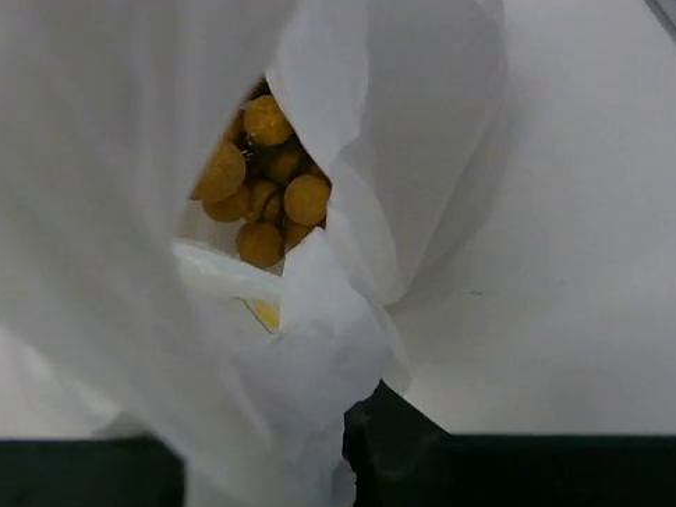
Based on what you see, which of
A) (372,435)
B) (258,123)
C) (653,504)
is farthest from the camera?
(258,123)

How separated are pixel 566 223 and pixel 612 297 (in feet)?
0.156

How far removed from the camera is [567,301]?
299mm

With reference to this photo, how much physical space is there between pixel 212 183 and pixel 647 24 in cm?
28.6

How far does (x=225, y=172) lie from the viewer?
0.259 m

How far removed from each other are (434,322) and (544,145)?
0.126 meters

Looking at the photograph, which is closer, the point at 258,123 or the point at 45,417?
the point at 258,123

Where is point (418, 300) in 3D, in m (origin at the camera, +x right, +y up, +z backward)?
(0.046, -0.027, -0.311)

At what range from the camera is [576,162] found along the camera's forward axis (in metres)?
0.324

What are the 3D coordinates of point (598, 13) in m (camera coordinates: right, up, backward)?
(0.165, 0.152, -0.354)

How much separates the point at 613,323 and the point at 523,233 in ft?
0.222

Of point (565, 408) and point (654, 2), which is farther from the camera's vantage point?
point (654, 2)

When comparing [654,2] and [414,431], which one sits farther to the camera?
[654,2]

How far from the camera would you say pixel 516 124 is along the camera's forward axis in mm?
337

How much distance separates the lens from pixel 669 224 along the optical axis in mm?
304

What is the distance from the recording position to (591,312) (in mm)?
296

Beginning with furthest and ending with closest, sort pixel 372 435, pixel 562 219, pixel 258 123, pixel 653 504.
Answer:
pixel 562 219
pixel 258 123
pixel 372 435
pixel 653 504

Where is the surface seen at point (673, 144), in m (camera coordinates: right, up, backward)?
(0.192, 0.062, -0.319)

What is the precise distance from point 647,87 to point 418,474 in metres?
0.361

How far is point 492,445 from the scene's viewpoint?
3.3 centimetres

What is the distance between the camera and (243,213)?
10.99 inches

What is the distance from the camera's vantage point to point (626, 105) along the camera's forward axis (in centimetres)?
33.1

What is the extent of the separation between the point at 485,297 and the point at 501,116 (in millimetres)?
115
